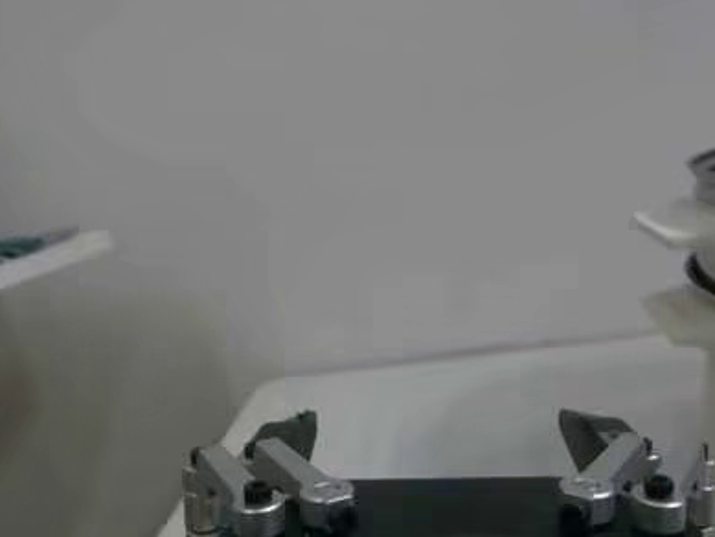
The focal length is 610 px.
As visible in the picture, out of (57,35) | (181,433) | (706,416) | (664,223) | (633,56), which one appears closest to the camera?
(664,223)

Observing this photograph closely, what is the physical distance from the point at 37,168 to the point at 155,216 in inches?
5.82

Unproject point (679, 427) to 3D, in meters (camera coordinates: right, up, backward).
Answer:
(0.264, -0.130, -0.470)

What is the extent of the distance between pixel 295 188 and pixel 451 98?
0.199 m

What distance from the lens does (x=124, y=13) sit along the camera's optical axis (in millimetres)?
679

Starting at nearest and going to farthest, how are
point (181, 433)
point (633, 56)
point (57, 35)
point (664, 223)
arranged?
point (664, 223)
point (633, 56)
point (57, 35)
point (181, 433)

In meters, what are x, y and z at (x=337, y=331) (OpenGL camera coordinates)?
(-0.022, -0.075, -0.720)

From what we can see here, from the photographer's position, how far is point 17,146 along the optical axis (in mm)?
731

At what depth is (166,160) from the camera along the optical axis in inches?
27.83

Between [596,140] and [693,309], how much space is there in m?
0.322

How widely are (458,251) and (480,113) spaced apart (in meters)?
0.152

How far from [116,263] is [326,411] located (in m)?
0.321

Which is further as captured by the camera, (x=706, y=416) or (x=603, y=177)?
(x=603, y=177)

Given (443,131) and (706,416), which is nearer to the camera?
(706,416)

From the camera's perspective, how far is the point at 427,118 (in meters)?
0.651

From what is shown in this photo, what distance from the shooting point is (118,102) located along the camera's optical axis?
0.701 m

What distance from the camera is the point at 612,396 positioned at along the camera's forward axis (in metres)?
0.542

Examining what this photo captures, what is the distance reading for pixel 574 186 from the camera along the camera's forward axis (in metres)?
0.642

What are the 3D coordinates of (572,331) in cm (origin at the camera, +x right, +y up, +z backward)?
(24.9, -7.3, -67.7)

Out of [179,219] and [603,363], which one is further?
[179,219]

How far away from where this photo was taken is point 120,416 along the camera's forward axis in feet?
2.585

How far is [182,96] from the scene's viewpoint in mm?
688

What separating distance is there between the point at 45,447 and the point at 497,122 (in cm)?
70.1
